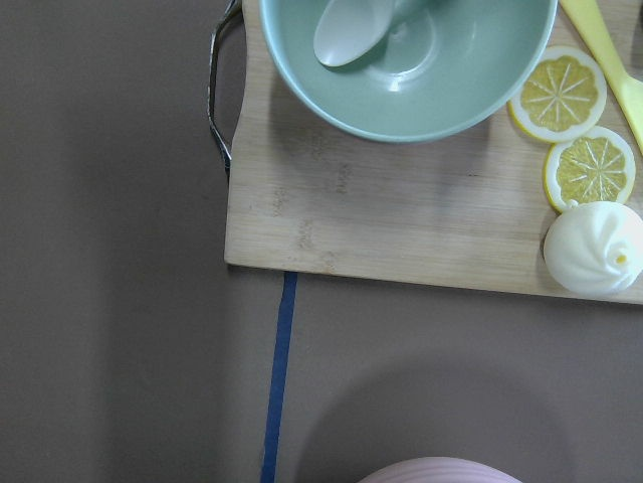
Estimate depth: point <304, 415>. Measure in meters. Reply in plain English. 0.327 m or so.
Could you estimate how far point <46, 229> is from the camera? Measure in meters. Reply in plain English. Its depth is about 0.311 m.
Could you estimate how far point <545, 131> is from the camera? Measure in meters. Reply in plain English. It's 0.291 m away.
